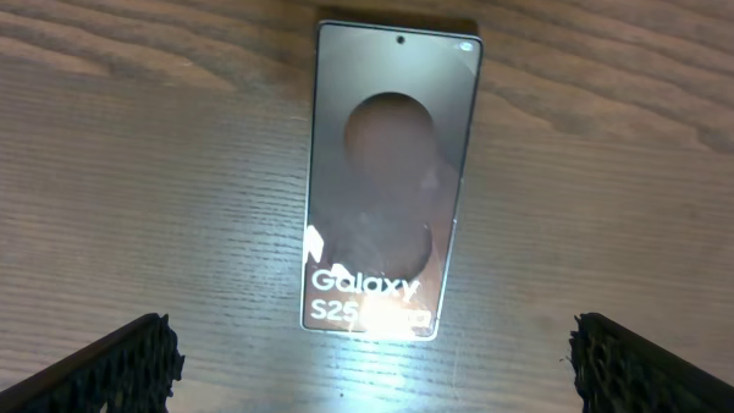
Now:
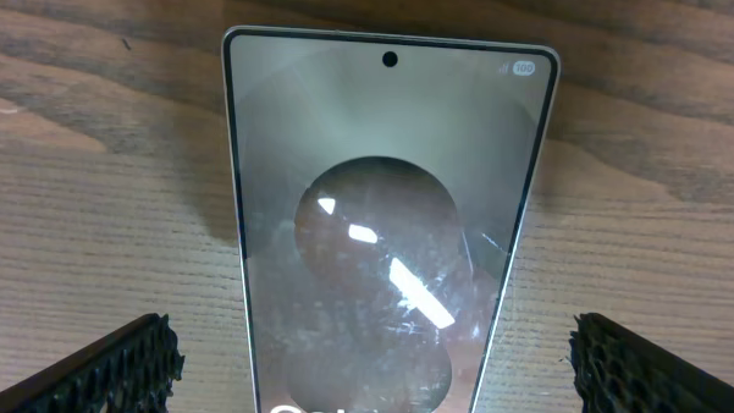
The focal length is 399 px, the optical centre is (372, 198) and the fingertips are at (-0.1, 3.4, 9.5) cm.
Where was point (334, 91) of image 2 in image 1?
[370, 56]
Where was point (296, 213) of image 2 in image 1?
[344, 128]
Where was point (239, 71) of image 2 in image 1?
[323, 45]
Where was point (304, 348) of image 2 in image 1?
[341, 220]
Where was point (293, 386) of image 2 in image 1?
[330, 251]
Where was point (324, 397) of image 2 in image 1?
[350, 261]
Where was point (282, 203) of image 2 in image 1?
[337, 121]
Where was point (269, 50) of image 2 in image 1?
[339, 33]
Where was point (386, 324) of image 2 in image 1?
[392, 202]
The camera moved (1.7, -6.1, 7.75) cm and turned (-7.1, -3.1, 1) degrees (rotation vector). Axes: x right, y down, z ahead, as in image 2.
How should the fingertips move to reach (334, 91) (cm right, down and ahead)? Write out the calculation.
Same point in image 1: (370, 56)
Lens distortion: small
Without the rotation = (370, 56) rotated by (7.1, 3.1, -1) degrees = (389, -3)
Disparity in y = -3 - 91 = -94 px
Pixels from centre = -3 - 198 = -201 px
Depth = (focal length * move down - pixels from centre * move ahead) / disparity = (399 * (-6.1) - (-201) * 7.75) / (-94) = (-2433.9 - (-1557.75)) / (-94) = -876.15 / (-94) = 9.3 cm
Right of the camera = (x - centre x) * depth / focal length = (334 - 372) * 9.3 / 399 = -0.9 cm
Down from the camera = (y - centre y) * depth / focal length = (91 - 198) * 9.3 / 399 = -2.5 cm
Offset = (right, down, depth) - fingertips = (-0.9, -2.5, 9.3) - (-0.1, 3.4, 9.5) = (-0.8, -5.9, -0.2) cm
Between the fingers? no
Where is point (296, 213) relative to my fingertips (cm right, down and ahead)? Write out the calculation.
Same point in image 1: (344, 128)
Lens distortion: small
Without the rotation = (344, 128) rotated by (7.1, 3.1, -1) degrees = (363, 76)
Disparity in y = 76 - 213 = -137 px
Pixels from centre = 76 - 198 = -122 px
Depth = (focal length * move down - pixels from centre * move ahead) / disparity = (399 * (-6.1) - (-122) * 7.75) / (-137) = (-2433.9 - (-945.5)) / (-137) = -1488.4 / (-137) = 10.9 cm
Right of the camera = (x - centre x) * depth / focal length = (296 - 372) * 10.9 / 399 = -2.1 cm
Down from the camera = (y - centre y) * depth / focal length = (213 - 198) * 10.9 / 399 = 0.4 cm
Offset = (right, down, depth) - fingertips = (-2.1, 0.4, 10.9) - (-0.1, 3.4, 9.5) = (-2.0, -3.0, 1.4) cm
Between the fingers? no
